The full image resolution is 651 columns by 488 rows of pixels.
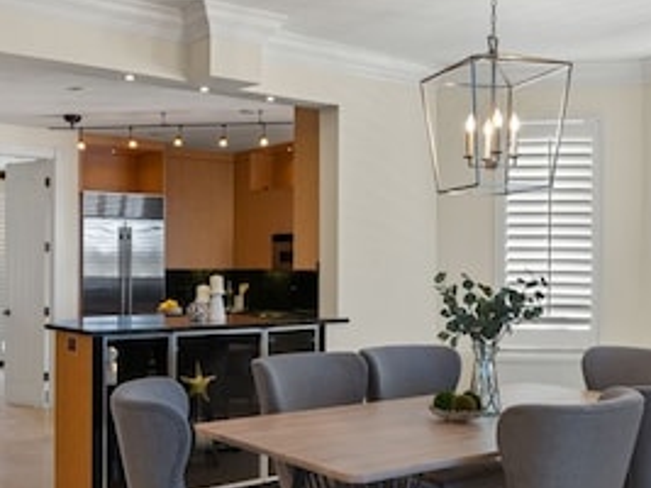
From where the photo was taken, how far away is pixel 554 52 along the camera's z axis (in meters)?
5.42

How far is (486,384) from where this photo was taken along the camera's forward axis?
344cm

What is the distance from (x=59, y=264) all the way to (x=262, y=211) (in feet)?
7.08

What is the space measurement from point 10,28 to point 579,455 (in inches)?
116

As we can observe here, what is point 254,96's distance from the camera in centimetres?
498

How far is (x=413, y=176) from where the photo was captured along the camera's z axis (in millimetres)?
5658

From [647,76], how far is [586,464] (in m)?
3.68

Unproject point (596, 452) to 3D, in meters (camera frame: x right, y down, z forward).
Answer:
(0.79, 0.61, 2.62)

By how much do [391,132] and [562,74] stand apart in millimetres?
1068

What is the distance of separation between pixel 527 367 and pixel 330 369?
216 cm

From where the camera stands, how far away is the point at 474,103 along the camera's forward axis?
314cm

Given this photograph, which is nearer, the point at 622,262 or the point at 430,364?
the point at 430,364

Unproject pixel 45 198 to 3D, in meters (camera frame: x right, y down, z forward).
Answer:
(-2.54, -0.41, 7.82)

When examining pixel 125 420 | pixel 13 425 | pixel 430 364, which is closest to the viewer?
pixel 125 420

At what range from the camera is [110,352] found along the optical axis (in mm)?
4260

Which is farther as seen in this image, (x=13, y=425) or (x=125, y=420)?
(x=13, y=425)

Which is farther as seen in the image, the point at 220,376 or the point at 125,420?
the point at 220,376

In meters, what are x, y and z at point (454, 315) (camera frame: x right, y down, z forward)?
(0.49, 0.28, 3.40)

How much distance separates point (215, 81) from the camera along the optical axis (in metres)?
4.54

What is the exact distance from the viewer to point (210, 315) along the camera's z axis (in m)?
4.95

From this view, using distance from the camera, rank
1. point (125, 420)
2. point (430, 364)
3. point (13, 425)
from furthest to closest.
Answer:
point (13, 425)
point (430, 364)
point (125, 420)

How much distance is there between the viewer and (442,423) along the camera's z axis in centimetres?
327

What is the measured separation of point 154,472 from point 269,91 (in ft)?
9.41
